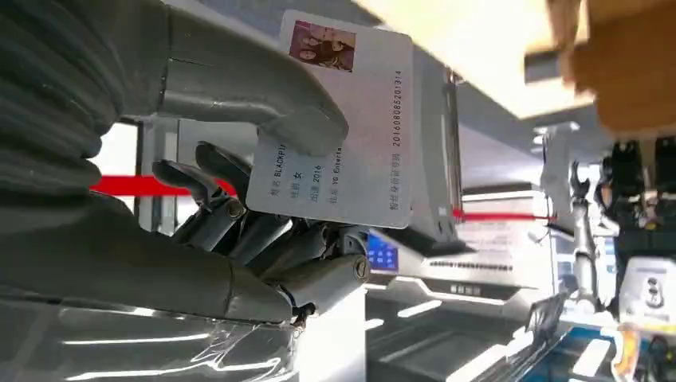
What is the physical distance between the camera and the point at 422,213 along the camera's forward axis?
1.370m

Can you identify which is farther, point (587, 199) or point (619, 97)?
point (587, 199)

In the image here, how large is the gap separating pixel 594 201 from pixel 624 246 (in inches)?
10.60

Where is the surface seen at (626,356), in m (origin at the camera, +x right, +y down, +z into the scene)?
(1.347, 0.761, 1.595)

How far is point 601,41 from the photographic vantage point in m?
0.174

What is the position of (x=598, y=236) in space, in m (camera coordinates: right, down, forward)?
(1.383, 0.231, 1.817)

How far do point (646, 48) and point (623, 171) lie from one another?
2.048 meters

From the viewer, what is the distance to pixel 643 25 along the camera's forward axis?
164mm

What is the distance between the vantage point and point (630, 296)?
1593mm

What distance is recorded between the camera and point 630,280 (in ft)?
5.232

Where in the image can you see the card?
[369, 127]

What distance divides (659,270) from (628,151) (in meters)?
0.607

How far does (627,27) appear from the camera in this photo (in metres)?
0.168

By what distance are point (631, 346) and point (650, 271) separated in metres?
0.367

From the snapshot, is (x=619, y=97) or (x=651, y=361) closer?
(x=619, y=97)

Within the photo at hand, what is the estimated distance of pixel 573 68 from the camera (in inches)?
7.15

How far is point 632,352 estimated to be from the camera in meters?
1.588
